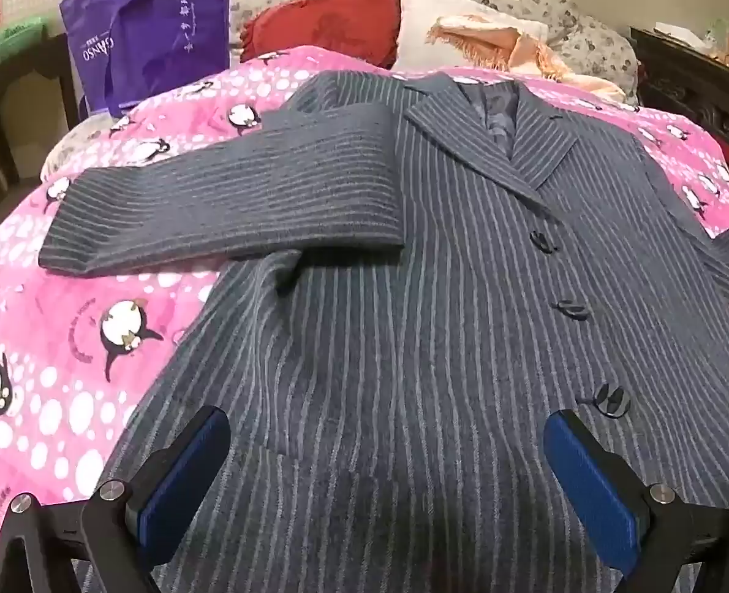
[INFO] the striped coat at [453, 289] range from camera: 0.217 meters
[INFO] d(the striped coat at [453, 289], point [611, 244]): 0.167 meters
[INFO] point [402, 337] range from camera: 0.198 meters
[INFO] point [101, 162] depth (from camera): 0.322 meters
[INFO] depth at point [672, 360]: 0.189 meters
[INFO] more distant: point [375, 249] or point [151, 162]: point [151, 162]
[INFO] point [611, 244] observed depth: 0.267 meters
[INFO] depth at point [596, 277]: 0.236 meters
